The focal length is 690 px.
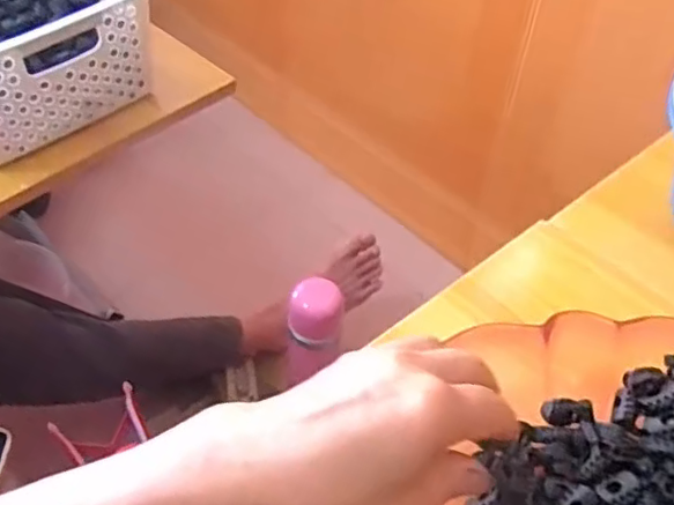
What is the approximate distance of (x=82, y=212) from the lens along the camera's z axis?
1.20 m

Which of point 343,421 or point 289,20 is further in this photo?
point 289,20

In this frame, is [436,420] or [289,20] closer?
[436,420]

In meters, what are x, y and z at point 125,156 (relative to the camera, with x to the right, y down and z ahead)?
(-0.385, -0.174, 1.214)

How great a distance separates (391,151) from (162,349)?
0.50m

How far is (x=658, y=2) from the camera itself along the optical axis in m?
0.71

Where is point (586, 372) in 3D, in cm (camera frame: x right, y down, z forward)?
(14.4, 7.1, 42.1)

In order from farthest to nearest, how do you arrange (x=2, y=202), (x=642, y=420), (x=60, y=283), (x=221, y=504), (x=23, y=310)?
1. (x=60, y=283)
2. (x=23, y=310)
3. (x=2, y=202)
4. (x=642, y=420)
5. (x=221, y=504)

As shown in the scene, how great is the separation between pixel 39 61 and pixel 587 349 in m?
0.48

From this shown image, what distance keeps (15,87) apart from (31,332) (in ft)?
1.16

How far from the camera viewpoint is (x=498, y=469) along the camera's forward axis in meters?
0.38

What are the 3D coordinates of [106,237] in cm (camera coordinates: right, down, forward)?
(-43.2, -2.8, 124.8)

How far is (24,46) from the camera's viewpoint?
0.50 m

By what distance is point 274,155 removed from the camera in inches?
51.16

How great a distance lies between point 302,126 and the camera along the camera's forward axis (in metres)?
1.26

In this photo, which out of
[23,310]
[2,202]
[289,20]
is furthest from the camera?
[289,20]

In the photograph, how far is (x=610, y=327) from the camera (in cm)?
41.6

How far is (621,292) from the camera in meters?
0.51

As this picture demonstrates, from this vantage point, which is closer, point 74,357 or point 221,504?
point 221,504

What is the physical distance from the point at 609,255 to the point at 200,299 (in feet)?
3.10

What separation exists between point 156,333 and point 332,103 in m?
0.52

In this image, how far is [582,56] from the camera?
2.663ft

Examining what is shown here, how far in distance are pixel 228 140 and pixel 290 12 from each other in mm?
281
